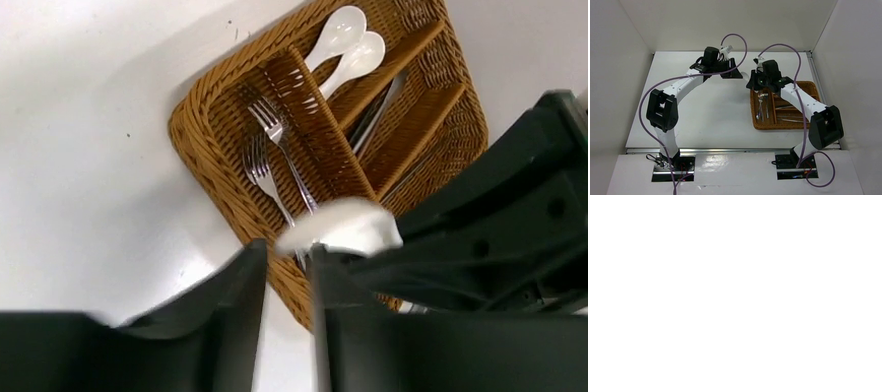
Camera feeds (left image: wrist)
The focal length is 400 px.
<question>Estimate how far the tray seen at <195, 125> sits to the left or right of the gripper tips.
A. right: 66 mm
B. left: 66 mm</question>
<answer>B.</answer>
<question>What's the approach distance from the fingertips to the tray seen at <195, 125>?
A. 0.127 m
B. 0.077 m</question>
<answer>A.</answer>
